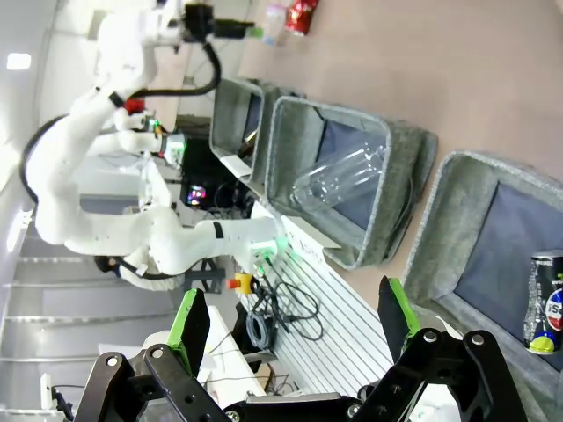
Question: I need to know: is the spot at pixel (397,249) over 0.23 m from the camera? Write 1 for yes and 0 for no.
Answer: 1

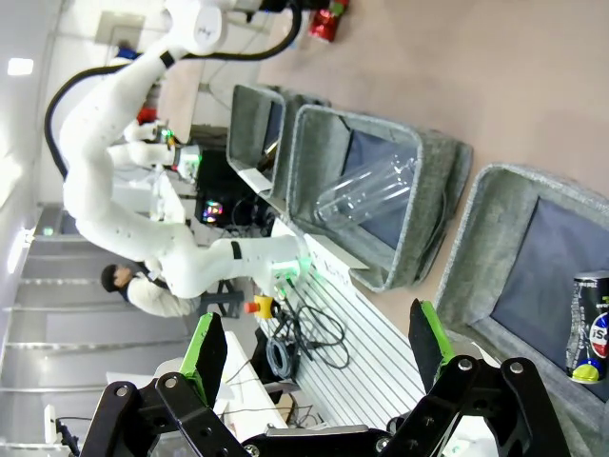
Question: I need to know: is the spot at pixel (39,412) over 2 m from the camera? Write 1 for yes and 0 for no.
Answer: 1

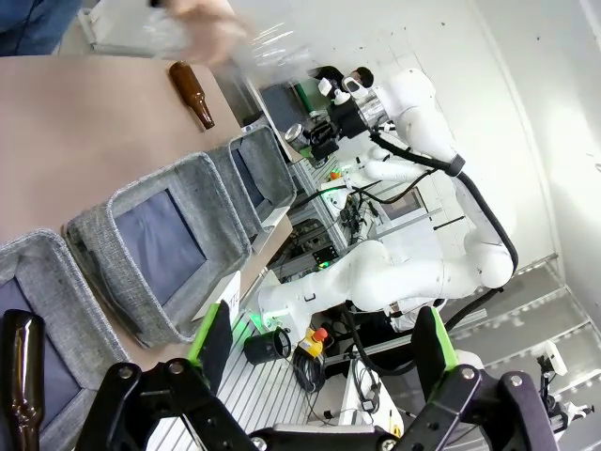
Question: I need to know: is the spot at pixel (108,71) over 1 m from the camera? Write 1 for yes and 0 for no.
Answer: 0

